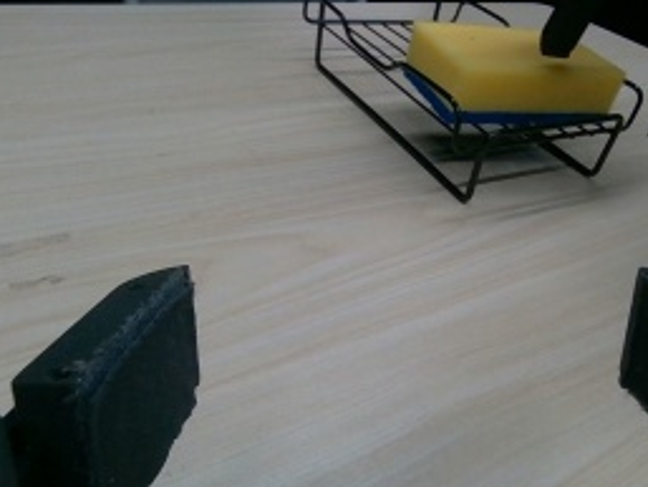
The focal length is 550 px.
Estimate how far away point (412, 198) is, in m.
0.303
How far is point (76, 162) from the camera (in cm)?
28.1
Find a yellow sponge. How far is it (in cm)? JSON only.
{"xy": [482, 61], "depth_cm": 29.0}
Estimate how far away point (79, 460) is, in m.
0.064
